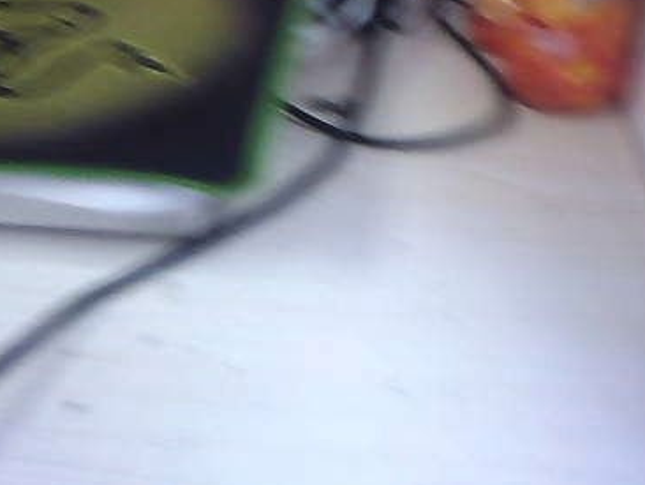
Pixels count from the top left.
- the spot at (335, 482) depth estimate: 10.1 inches
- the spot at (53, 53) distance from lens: 13.4 inches
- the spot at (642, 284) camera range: 13.1 inches
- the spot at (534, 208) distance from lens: 14.6 inches
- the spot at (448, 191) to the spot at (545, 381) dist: 4.5 inches
